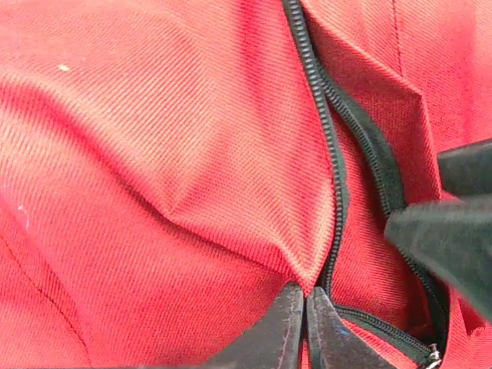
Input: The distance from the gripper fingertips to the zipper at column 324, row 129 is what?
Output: 6.4 cm
